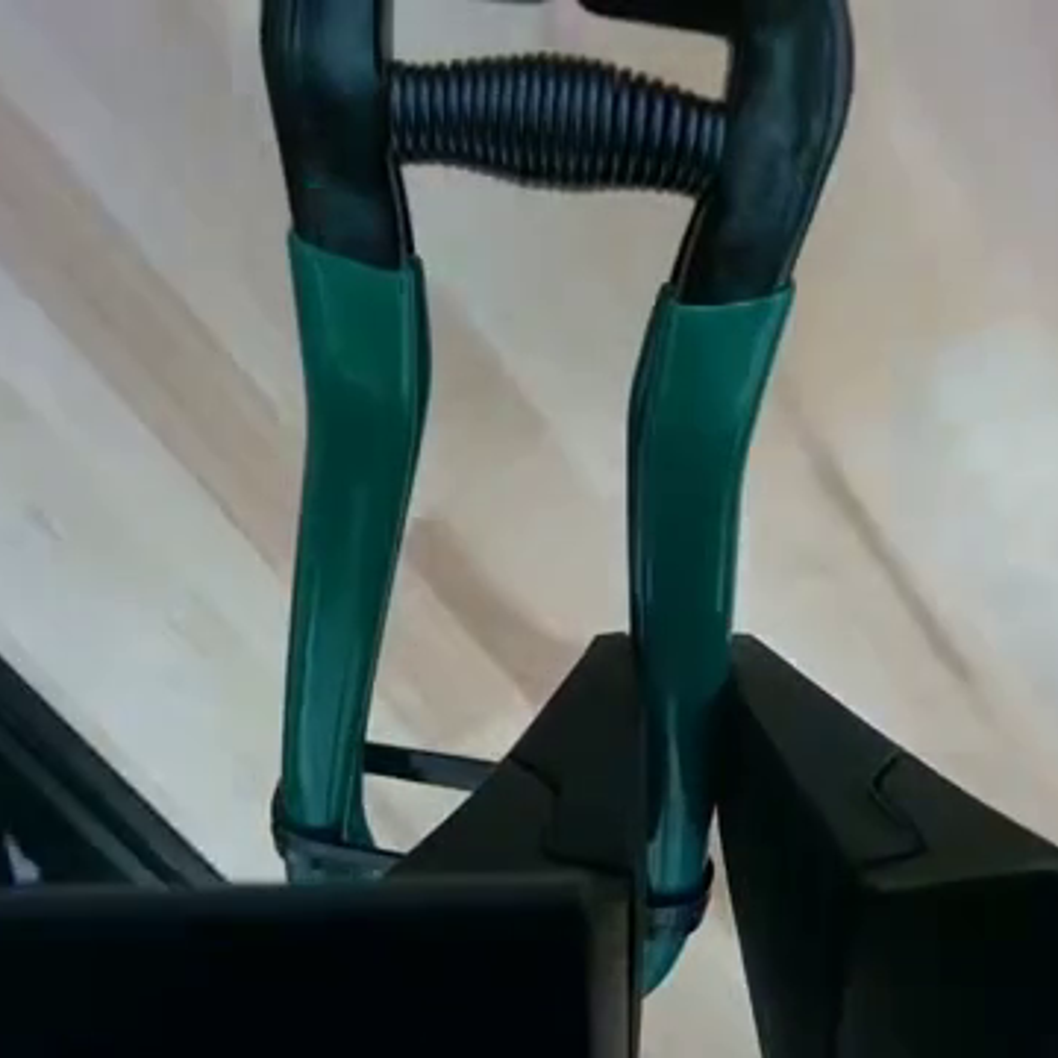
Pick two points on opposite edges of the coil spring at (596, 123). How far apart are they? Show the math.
True size ≈ 2.7 cm
Edges: (391, 118), (723, 127)
Size in the image = √((723 − 391)² + (127 − 118)²) = 332 px
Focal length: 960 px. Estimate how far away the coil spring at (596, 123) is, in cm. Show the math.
Depth = focal length × true size / size in the image = 960 × 2.7 / 332 = 7.8 cm
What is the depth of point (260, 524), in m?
0.206
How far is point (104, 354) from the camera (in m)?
0.196
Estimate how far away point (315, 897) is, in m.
0.036
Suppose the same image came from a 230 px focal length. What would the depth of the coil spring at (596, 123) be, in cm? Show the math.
Depth = focal length × true size / size in the image = 230 × 2.7 / 332 = 1.9 cm
